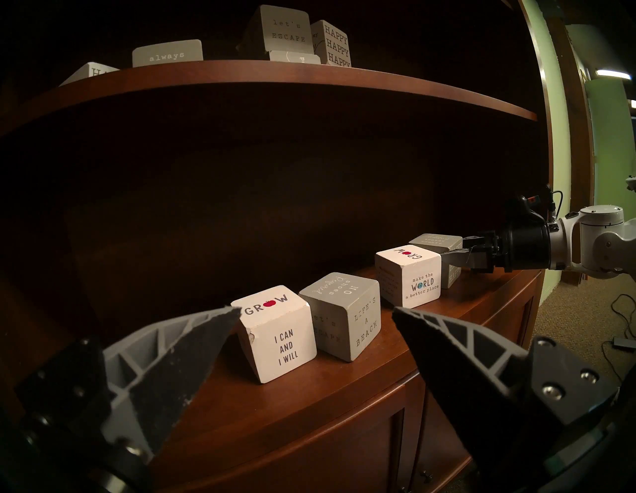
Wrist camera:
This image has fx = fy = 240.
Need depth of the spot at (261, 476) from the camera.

20.4 centimeters, roughly.

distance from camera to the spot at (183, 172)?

It's 38.8 centimeters away.

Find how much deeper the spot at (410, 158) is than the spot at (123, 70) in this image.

My estimate is 48.2 centimeters.

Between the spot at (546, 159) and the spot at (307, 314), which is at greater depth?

Looks like the spot at (546, 159).

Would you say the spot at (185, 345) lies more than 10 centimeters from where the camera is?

no

